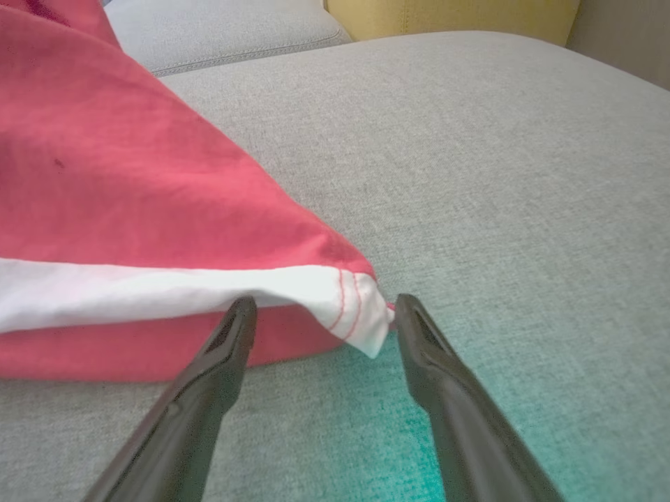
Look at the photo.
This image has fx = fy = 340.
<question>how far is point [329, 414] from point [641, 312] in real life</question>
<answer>Around 11.5 cm, point to point.</answer>
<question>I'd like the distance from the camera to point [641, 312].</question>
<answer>That's 12.1 cm.</answer>
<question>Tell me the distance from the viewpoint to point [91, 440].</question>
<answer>The camera is 9.5 cm from point [91, 440].</answer>
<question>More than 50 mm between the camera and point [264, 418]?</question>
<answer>Yes</answer>
